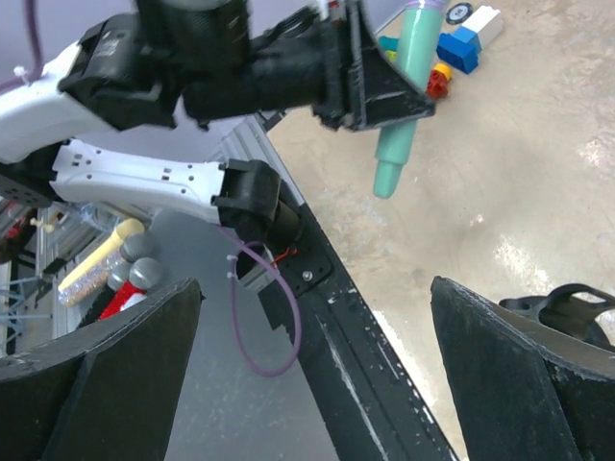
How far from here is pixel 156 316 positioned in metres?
0.109

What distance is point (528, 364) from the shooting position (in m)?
0.083

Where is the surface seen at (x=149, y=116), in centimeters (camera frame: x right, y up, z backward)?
(-12.4, 9.0, -33.1)

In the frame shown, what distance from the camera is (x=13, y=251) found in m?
1.415

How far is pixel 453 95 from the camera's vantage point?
0.567 metres

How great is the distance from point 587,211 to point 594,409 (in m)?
0.429

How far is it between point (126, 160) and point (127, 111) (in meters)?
0.177

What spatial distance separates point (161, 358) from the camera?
112mm

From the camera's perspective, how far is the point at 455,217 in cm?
49.2

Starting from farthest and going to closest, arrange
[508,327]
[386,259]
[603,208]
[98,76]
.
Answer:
[386,259]
[603,208]
[98,76]
[508,327]

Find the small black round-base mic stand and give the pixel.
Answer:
(574, 303)

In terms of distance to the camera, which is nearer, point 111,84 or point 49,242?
point 111,84

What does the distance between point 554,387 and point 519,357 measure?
0.013 m

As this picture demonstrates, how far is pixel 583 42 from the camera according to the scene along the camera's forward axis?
0.493 meters

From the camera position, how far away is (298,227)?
0.590m

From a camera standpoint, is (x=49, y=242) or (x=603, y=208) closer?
(x=603, y=208)

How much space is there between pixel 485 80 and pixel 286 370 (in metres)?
0.459

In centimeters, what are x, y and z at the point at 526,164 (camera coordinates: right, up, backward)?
(25.1, 7.5, -47.2)
